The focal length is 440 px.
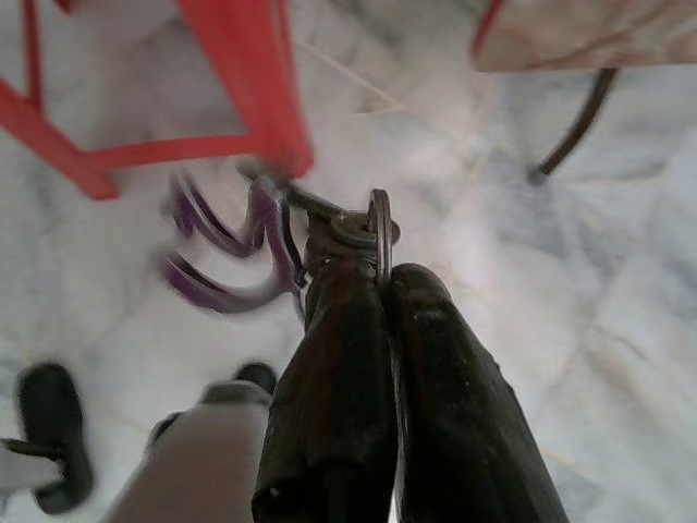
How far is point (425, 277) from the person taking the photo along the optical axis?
83mm

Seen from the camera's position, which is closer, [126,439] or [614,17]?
[614,17]

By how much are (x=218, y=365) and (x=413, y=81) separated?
0.524m

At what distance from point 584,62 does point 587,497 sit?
0.607m

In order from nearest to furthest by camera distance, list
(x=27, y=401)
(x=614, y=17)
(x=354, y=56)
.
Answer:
(x=614, y=17) → (x=27, y=401) → (x=354, y=56)

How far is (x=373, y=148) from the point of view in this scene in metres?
0.669

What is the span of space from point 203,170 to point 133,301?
21.3cm

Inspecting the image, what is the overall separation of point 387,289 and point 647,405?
77.9 centimetres

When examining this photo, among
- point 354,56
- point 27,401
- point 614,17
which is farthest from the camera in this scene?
point 354,56

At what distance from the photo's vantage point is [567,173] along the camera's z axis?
27.56 inches

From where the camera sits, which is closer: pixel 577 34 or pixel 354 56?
pixel 577 34

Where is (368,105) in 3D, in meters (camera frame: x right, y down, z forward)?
(0.038, -0.231, 0.676)

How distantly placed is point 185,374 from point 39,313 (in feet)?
0.726

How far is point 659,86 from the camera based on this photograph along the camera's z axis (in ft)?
2.470

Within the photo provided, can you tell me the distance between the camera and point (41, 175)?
631 mm

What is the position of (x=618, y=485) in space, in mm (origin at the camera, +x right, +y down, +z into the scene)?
(414, 349, 649)

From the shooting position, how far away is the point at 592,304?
0.675m

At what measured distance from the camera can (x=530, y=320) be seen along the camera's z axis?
66.5 cm

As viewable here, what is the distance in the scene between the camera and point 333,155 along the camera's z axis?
0.663 meters

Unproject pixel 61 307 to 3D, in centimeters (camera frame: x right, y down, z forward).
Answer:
(-39.9, 7.6, 61.5)

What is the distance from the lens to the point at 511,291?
667 mm

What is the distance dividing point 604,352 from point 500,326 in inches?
6.79

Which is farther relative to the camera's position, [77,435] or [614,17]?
[77,435]
